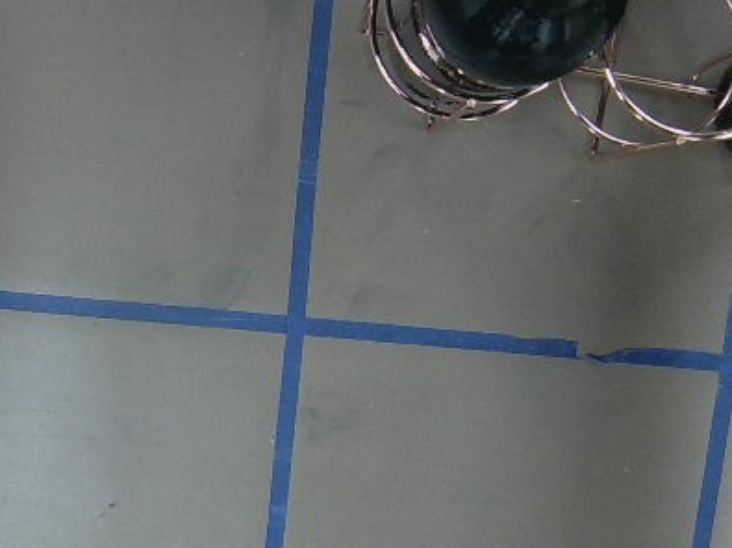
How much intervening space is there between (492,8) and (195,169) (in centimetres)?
21.2

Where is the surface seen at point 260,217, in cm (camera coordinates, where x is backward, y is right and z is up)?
(-45.7, -5.6, 3.0)

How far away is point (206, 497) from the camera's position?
46.3cm

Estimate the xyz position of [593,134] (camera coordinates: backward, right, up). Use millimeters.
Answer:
(-472, 120, 74)

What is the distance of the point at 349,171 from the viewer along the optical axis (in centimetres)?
46.0

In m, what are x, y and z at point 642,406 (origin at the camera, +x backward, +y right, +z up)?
(-0.480, 0.151, -0.073)

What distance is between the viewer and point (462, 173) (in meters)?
0.464

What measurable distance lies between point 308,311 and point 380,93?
0.121 metres

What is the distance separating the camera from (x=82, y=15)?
1.456 feet

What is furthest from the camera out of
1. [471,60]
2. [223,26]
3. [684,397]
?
[684,397]

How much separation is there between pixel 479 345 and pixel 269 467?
133 mm

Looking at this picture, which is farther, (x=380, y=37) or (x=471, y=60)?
(x=380, y=37)

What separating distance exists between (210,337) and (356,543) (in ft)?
0.464

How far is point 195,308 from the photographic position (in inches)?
17.99

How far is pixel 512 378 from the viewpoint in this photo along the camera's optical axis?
0.473m

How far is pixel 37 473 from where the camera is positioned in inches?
17.90

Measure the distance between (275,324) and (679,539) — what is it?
25.6cm

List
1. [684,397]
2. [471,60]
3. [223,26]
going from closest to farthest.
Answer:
[471,60], [223,26], [684,397]

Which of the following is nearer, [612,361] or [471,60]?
[471,60]

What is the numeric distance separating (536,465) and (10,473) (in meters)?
0.291

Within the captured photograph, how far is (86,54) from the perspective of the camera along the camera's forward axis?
44.5 centimetres

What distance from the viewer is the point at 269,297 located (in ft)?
1.509
